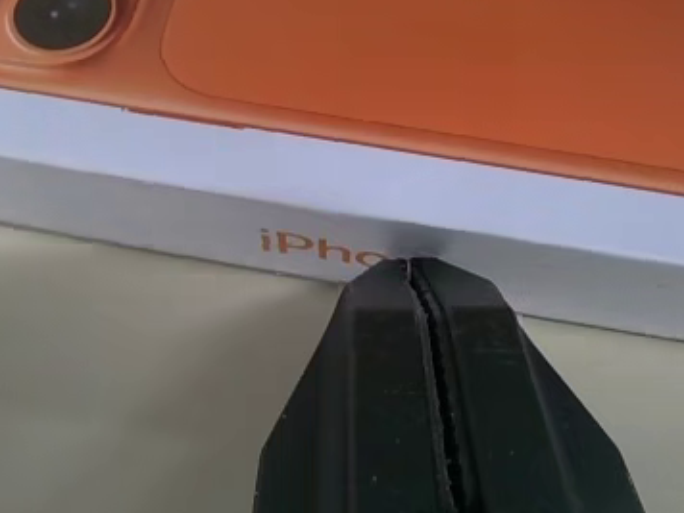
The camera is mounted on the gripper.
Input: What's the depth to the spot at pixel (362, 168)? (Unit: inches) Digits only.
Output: 3.5
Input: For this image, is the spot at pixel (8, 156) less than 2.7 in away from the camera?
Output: No
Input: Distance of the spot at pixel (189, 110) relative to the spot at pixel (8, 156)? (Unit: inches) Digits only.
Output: 0.9
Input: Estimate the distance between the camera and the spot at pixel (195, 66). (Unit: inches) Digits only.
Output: 3.7
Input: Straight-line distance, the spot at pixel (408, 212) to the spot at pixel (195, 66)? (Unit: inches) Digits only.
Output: 1.3
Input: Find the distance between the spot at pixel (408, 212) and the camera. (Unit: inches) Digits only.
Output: 3.4
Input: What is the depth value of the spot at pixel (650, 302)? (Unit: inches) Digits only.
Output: 3.8
